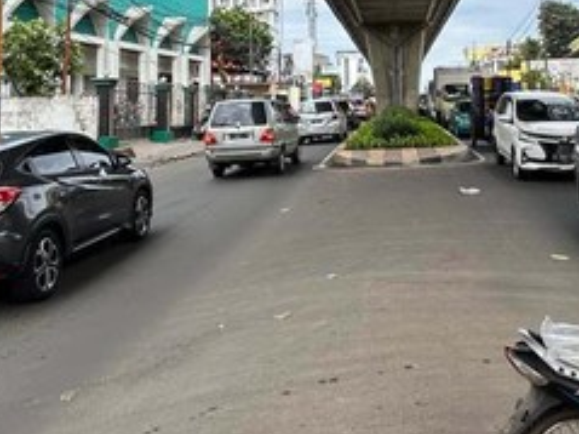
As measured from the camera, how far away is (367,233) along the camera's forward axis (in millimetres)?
9253

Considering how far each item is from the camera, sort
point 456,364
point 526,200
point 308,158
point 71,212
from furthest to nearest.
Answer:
1. point 308,158
2. point 526,200
3. point 71,212
4. point 456,364

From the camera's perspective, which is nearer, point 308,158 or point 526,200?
point 526,200

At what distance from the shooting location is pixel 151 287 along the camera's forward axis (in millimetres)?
7472

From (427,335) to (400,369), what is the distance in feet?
2.12

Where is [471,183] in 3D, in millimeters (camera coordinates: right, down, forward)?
(3258, -607, 13954)

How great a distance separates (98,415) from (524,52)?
249 ft

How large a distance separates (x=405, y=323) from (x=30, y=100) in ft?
80.9

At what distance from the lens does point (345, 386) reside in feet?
14.6

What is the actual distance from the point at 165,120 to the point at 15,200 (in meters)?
33.2

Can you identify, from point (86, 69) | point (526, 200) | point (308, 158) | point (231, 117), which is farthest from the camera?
point (86, 69)

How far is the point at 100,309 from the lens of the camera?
6831 millimetres

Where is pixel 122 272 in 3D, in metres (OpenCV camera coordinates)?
(-1.63, 0.55, 8.22)

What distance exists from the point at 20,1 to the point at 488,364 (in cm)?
4073

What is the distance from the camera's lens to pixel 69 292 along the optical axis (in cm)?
754

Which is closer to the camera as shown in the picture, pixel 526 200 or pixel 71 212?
pixel 71 212

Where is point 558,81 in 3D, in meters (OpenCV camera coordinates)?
(15.24, -7.66, 43.69)

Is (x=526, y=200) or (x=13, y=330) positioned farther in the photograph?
(x=526, y=200)

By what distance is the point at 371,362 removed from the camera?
15.7 ft

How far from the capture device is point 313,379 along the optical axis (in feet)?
15.1

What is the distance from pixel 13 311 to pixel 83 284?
93 centimetres

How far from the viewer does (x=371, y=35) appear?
115ft

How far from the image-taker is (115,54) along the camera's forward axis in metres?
50.2
